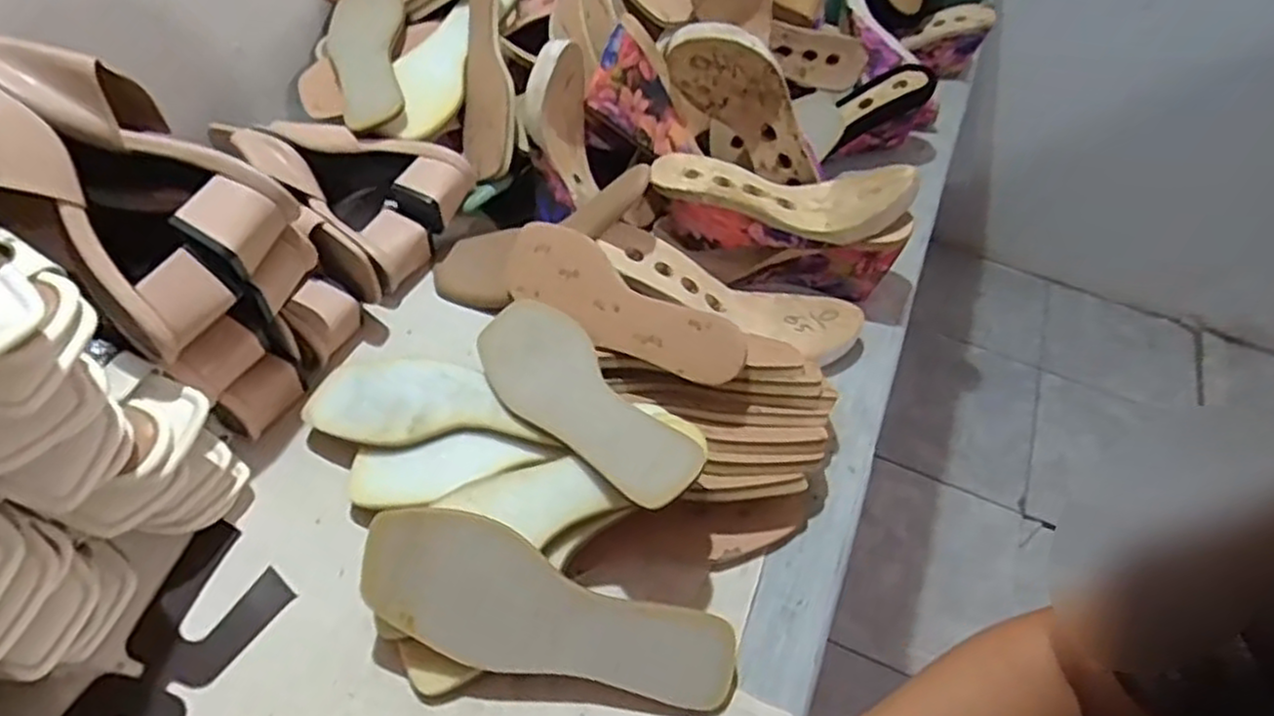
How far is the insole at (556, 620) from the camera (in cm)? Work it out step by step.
Edges: (366, 544), (728, 701)
Physical span ≈ 25.7 cm
Span in the image = sqrt((728 - 366)^2 + (701 - 544)^2) = 395 px
Focal length ≈ 750 px
Depth = focal length * physical span / span in the image = 750 * 25.7 / 395 = 48.8 cm
